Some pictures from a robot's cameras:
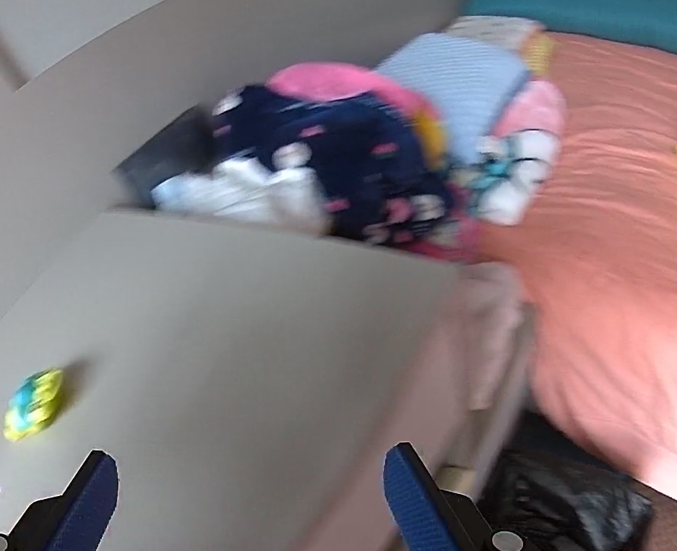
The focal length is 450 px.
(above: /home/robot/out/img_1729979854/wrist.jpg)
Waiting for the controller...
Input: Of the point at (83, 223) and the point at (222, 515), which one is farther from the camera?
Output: point at (83, 223)
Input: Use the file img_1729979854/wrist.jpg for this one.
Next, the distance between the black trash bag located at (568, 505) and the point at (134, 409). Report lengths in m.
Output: 0.688
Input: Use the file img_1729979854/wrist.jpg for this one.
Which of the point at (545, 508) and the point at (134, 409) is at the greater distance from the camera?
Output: point at (545, 508)
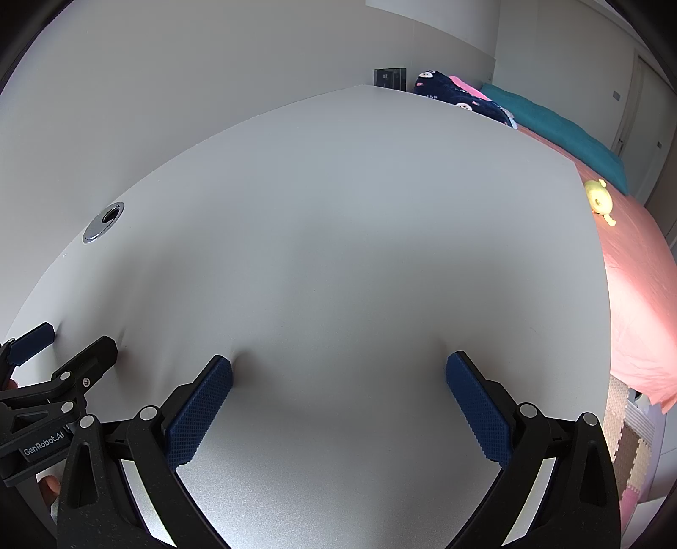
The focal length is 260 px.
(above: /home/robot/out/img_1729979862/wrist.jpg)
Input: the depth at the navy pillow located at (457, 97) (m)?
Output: 0.511
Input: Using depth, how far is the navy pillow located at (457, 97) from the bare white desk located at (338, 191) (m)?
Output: 0.624
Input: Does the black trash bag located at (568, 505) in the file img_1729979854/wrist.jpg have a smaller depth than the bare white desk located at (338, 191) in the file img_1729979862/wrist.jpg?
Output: No
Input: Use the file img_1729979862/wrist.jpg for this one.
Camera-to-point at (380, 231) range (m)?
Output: 0.163
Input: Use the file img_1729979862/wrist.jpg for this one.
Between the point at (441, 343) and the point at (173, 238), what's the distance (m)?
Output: 0.193
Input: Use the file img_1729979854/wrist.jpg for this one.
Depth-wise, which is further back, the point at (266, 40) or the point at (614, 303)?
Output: point at (266, 40)
